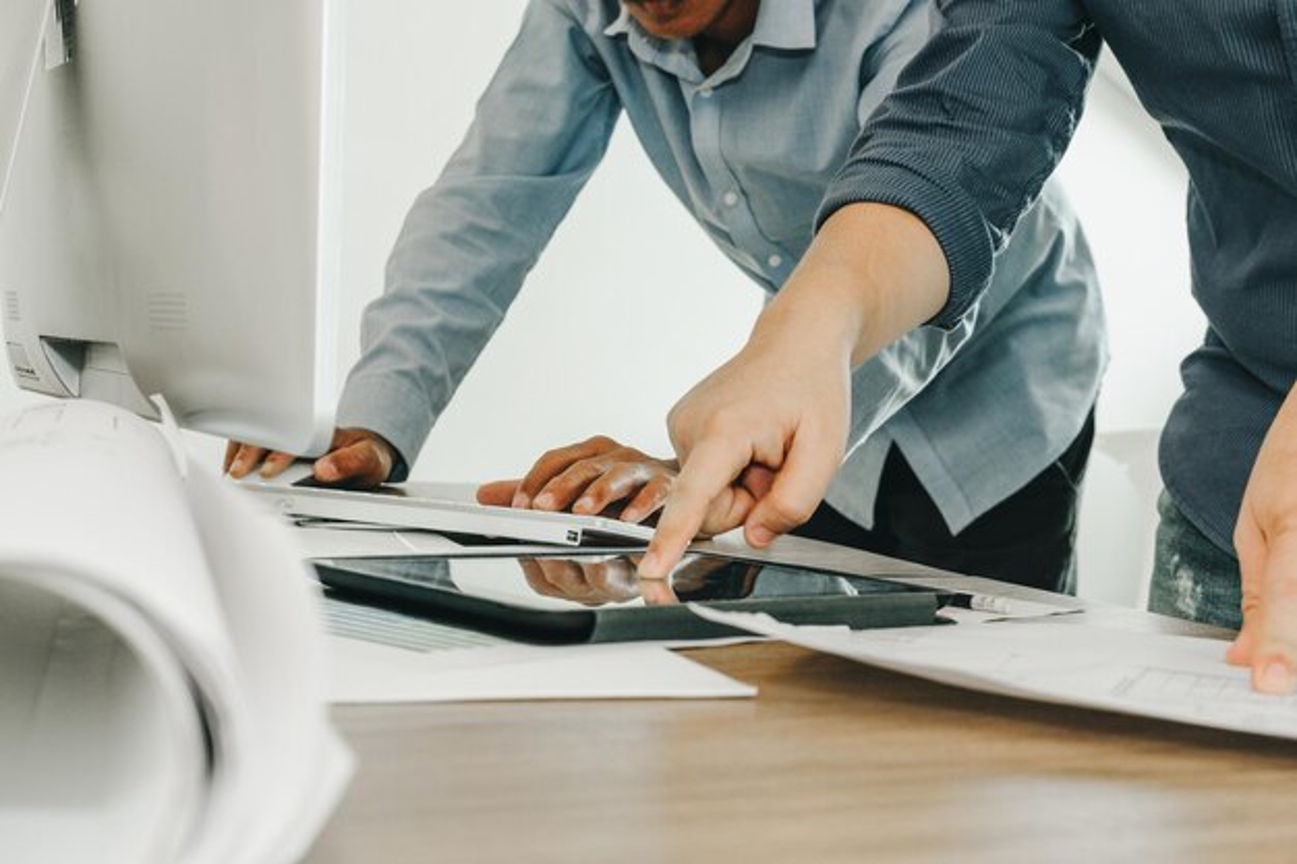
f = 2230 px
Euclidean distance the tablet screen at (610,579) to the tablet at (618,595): 4.8 cm
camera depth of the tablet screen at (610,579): 95.2 cm
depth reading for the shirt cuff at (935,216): 110.8 cm
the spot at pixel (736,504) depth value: 106.1 cm
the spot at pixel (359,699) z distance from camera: 76.2 cm
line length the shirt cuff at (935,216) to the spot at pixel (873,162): 4.1 cm
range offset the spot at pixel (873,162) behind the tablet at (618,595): 21.0 cm
